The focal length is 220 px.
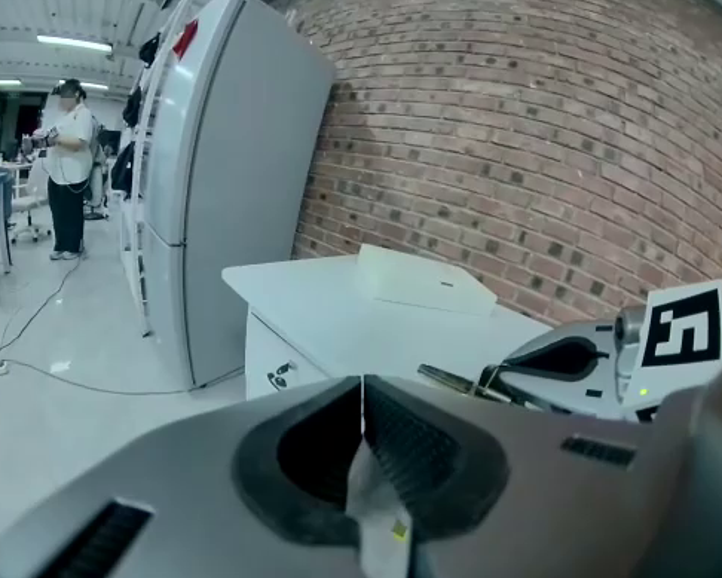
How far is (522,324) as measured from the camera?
0.55m

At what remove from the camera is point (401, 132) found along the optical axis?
728 mm

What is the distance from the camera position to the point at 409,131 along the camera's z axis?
71.2 centimetres

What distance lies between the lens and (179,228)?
1.827 feet

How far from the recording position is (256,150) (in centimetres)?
65.2

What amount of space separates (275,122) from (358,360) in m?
0.84

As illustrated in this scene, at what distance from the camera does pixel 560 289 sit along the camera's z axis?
1.888 ft

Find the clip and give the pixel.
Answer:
(455,381)

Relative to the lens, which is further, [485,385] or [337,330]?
[337,330]

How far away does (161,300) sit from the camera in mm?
704

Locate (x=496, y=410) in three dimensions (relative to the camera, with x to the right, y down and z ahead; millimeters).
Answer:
(49, 45, 70)

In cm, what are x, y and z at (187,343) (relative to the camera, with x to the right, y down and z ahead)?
(-66.2, 22.2, 73.4)

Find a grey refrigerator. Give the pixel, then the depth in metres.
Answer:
(226,173), 0.607 metres

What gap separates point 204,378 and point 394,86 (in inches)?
58.06

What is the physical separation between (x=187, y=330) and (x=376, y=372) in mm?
801

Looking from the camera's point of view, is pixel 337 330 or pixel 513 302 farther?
pixel 513 302

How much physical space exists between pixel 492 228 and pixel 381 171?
0.47m

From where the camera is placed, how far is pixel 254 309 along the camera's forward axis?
0.33 metres

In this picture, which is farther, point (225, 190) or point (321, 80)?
point (321, 80)
